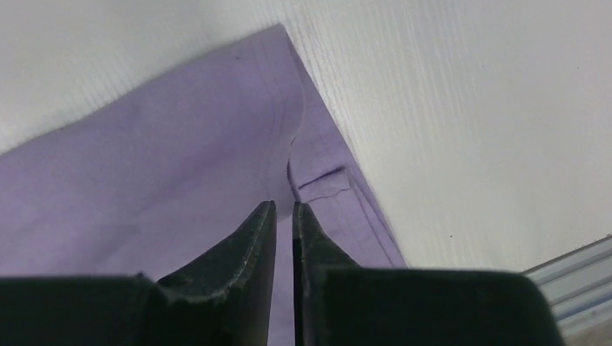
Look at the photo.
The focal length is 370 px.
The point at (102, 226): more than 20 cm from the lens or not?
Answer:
Yes
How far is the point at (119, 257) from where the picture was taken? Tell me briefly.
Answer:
Estimated at 25.5 cm.
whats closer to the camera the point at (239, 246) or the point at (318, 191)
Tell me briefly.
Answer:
The point at (239, 246) is nearer.
